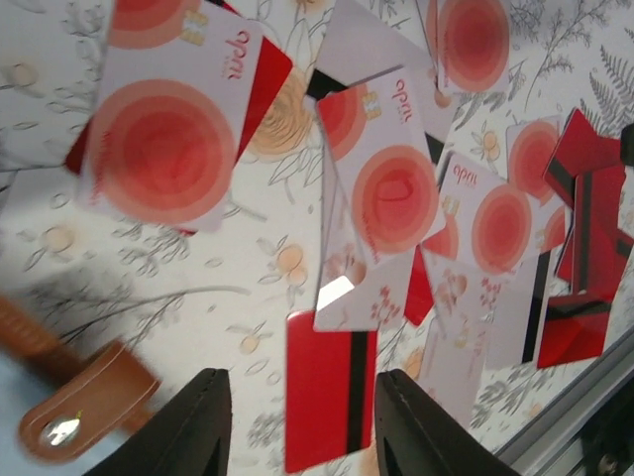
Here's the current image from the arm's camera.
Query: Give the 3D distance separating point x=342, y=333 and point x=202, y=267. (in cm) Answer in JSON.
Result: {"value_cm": 8.1}
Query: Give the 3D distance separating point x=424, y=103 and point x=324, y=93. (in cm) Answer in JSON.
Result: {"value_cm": 5.9}
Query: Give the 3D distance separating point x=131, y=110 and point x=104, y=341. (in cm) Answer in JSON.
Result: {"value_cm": 8.7}
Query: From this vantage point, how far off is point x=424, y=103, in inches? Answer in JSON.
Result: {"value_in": 8.6}
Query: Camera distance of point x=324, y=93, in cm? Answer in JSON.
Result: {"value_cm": 19.0}
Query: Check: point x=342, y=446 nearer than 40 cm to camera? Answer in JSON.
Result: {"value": true}
